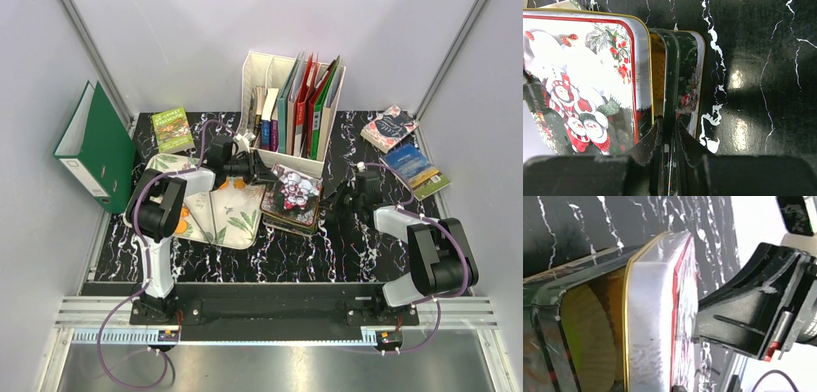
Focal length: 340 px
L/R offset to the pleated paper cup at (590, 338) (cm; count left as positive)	+3.0
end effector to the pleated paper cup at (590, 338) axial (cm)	2.6
